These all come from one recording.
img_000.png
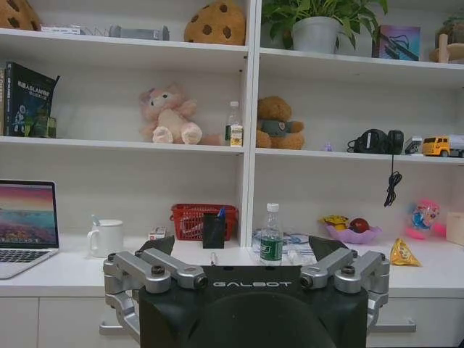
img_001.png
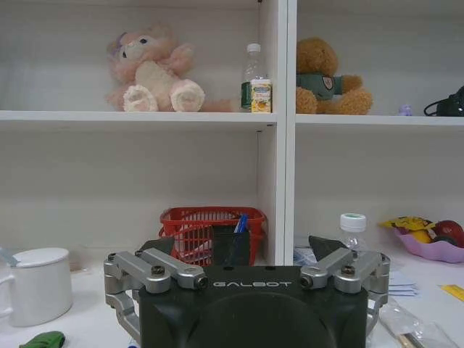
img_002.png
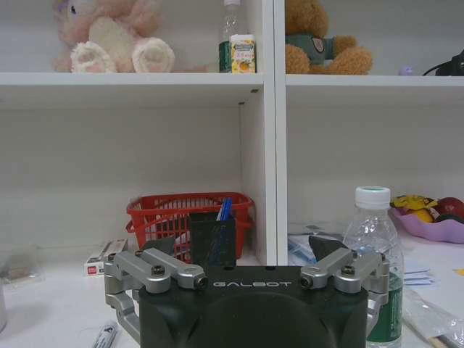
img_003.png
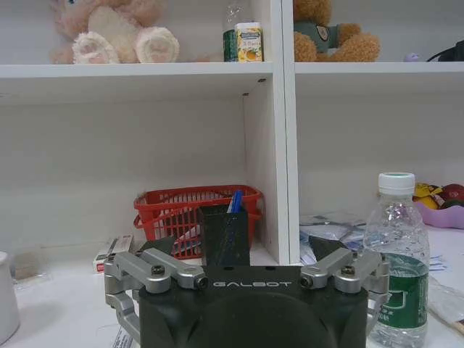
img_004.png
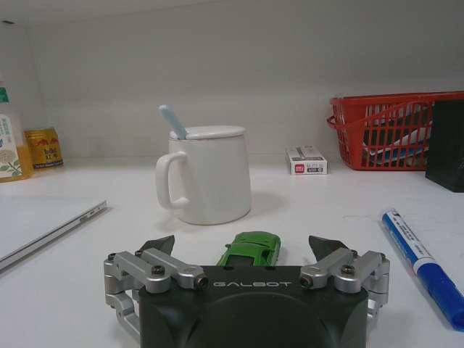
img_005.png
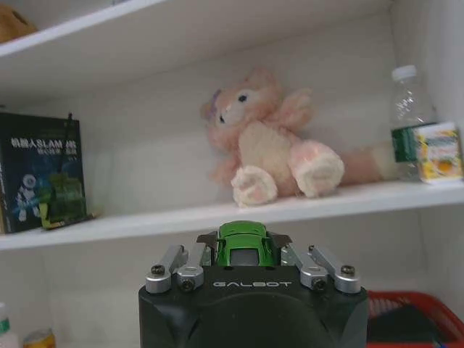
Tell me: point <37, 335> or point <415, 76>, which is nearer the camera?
point <415, 76>

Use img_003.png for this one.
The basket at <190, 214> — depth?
~0.523 m

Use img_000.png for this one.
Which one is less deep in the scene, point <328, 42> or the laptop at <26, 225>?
the laptop at <26, 225>

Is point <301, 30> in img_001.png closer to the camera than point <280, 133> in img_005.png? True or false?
false

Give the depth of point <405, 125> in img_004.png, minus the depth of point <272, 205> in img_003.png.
-0.098 m

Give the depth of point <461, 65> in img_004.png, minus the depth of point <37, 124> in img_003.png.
-0.106 m

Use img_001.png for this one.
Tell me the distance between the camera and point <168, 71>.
~0.686 m

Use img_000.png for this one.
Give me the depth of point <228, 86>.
~1.196 m

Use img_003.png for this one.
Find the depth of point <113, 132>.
~0.653 m

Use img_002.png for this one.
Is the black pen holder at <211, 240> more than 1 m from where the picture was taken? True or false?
false

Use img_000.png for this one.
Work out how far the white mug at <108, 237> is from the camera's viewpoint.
~0.804 m

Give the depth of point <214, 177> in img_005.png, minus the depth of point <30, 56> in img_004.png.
-0.117 m

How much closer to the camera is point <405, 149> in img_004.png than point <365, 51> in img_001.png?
0.379 m

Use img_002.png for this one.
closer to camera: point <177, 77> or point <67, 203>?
point <177, 77>

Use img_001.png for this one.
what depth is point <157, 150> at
~0.793 m

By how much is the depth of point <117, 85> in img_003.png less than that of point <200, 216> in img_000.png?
0.545 m

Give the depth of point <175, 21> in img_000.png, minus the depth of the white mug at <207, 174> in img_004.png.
0.877 m

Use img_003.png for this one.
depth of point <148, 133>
~0.666 m

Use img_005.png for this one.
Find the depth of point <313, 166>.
~0.402 m

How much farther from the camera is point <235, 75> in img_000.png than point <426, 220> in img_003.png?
0.536 m

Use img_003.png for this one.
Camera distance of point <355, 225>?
~0.599 m

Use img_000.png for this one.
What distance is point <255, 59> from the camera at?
~0.963 m

